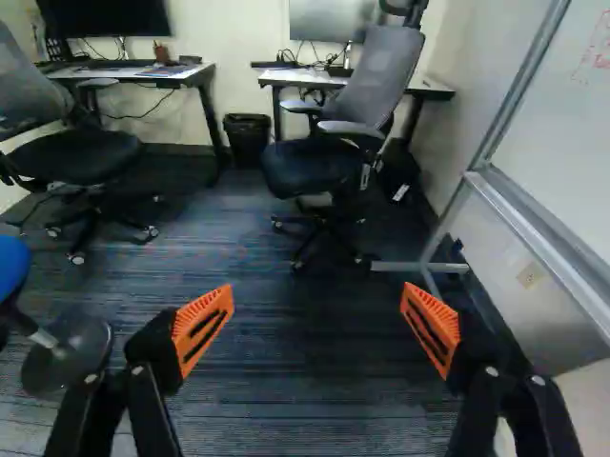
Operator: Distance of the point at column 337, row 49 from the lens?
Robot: It's 1627 millimeters away.
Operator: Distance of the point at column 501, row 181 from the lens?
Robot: It's 716 millimeters away.
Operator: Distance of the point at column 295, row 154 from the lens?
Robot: It's 1122 millimeters away.
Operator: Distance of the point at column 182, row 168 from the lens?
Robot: It's 2001 millimeters away.
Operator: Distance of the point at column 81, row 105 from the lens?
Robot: It's 1166 millimeters away.
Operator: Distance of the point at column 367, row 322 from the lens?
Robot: It's 1065 millimeters away.
